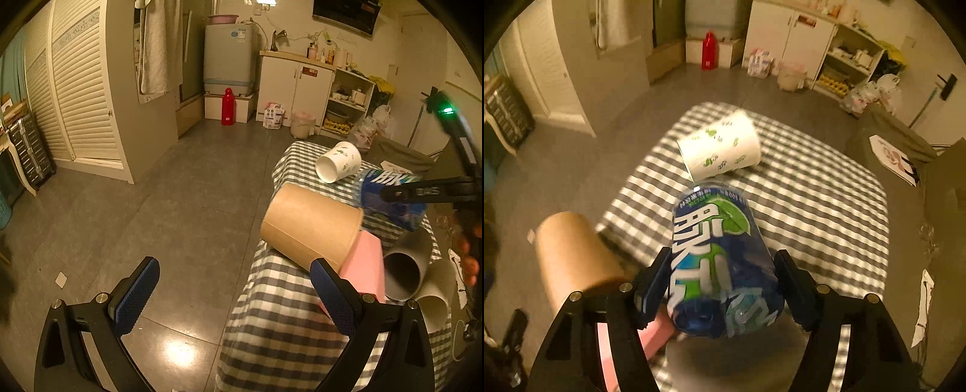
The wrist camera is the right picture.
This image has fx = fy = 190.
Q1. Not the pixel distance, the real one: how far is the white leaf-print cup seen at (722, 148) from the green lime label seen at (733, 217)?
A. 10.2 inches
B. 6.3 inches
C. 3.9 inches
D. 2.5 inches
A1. C

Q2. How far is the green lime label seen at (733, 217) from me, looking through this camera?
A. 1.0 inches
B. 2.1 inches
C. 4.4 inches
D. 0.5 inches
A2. C

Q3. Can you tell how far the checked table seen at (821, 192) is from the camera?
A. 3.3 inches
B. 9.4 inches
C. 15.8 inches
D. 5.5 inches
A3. B

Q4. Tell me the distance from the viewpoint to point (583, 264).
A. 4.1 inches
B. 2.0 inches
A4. A

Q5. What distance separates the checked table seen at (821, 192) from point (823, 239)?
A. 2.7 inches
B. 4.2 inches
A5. A

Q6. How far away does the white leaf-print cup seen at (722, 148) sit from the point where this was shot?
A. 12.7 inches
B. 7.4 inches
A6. B

